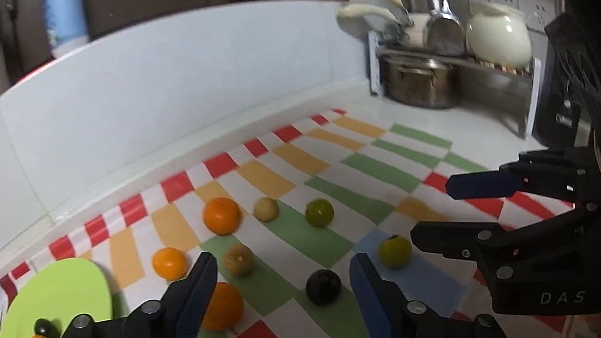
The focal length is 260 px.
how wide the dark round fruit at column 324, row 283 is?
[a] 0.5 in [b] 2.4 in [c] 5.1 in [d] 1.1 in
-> d
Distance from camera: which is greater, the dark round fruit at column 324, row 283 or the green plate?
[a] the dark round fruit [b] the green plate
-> b
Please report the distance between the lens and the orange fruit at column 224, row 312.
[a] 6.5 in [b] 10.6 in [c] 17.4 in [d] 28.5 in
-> a
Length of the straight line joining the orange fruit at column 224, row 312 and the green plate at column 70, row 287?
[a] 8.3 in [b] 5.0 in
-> a
